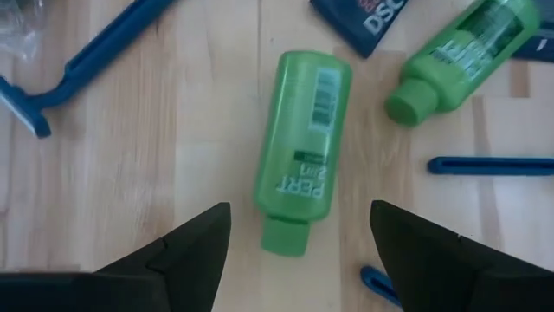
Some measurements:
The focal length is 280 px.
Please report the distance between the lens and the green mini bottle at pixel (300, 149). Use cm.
roughly 12.8 centimeters

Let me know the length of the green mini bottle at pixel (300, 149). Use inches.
roughly 3.8 inches

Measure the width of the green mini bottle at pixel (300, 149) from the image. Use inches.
roughly 1.4 inches

